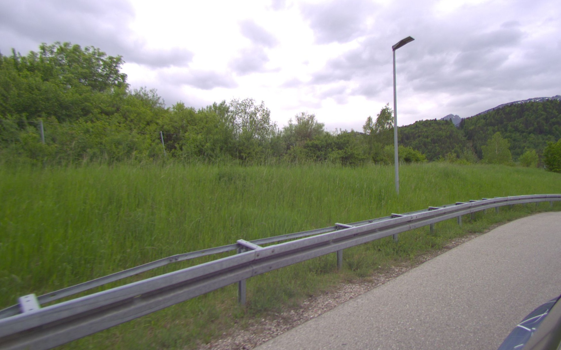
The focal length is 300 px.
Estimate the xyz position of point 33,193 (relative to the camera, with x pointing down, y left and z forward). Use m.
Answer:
(0.31, 4.25, 5.26)

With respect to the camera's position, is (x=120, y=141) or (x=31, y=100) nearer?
(x=120, y=141)

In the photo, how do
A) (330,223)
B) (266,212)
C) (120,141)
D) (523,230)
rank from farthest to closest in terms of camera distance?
(120,141), (523,230), (330,223), (266,212)

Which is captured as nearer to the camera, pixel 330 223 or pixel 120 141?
pixel 330 223

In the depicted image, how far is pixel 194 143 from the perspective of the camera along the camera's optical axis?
521 inches

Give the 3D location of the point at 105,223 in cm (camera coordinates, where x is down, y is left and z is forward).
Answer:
(72, 266, 465)

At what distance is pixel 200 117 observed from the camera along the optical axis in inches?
644

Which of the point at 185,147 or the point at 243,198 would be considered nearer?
the point at 243,198

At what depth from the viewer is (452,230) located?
8002mm

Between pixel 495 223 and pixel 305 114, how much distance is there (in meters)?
13.5

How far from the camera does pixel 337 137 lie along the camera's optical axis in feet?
67.4

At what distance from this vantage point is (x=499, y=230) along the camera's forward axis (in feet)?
26.6

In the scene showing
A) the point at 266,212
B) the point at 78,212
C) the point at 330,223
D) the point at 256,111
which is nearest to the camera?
the point at 78,212

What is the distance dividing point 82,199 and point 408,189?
10.5m

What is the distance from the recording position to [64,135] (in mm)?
10679

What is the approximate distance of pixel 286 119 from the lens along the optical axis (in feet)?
73.2

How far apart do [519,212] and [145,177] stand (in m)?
12.9

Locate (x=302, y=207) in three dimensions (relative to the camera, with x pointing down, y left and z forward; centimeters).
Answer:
(76, -53, 746)

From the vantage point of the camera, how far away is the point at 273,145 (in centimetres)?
1685

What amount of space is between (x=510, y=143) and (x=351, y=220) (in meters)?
72.1

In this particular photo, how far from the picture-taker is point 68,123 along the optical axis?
1122 centimetres

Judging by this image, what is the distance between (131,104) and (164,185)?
36.8 feet

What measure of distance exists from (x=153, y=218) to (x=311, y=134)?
53.9 feet
